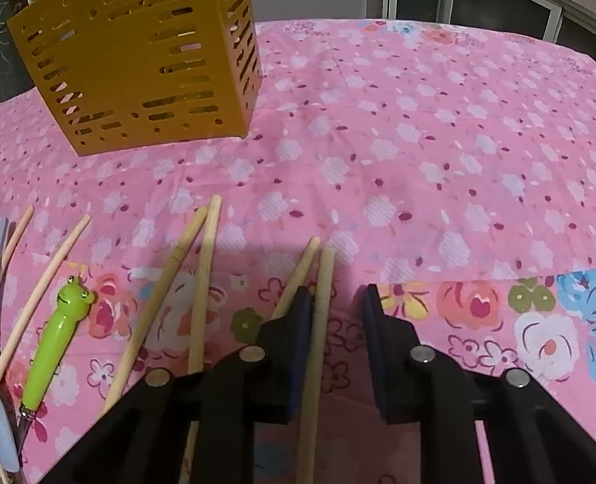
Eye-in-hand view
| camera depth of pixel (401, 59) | 21.9 cm |
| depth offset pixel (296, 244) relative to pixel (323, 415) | 3.8 cm |
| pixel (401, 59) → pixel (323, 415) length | 25.5 cm |
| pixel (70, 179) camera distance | 18.9 cm |
